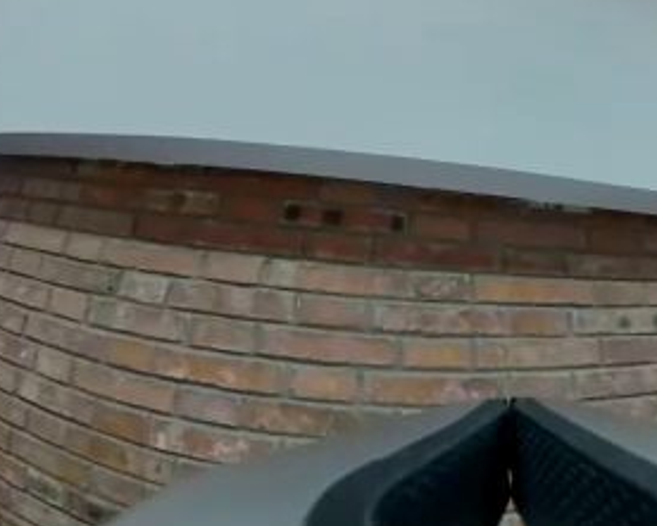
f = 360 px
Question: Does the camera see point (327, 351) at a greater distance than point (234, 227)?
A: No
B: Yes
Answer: A

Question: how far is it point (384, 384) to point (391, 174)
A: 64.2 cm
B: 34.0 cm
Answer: B

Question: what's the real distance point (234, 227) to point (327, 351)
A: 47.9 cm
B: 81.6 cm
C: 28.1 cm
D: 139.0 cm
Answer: C

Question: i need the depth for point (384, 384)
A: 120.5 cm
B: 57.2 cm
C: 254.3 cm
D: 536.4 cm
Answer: B

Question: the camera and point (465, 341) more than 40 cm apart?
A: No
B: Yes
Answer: B

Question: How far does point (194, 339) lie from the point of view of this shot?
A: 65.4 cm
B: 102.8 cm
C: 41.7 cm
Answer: A

